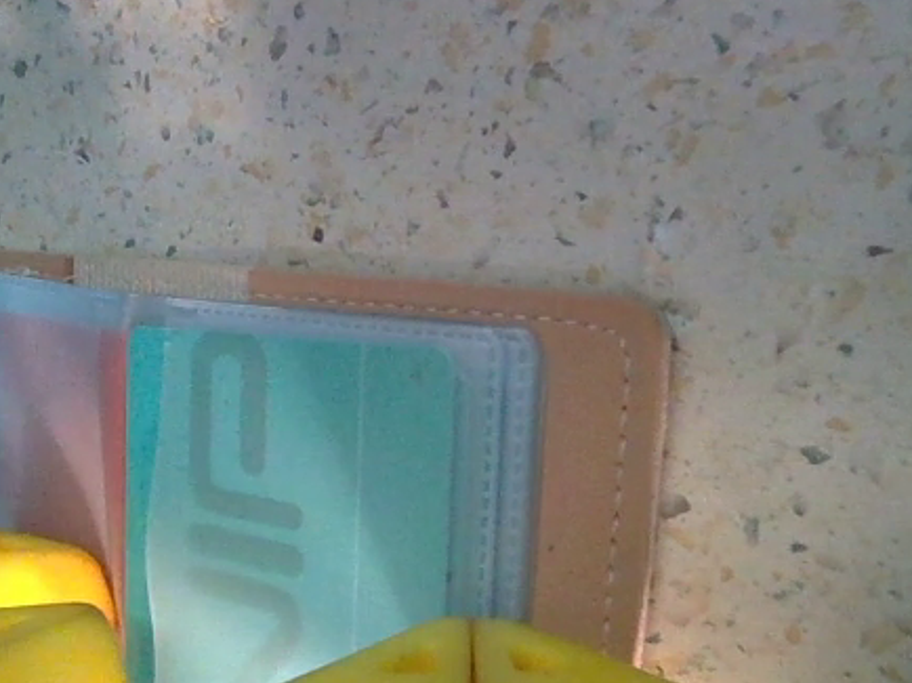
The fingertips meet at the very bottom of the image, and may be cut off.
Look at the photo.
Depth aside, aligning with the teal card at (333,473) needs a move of 2 cm left and 1 cm up.
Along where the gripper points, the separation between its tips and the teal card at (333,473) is 2 cm.
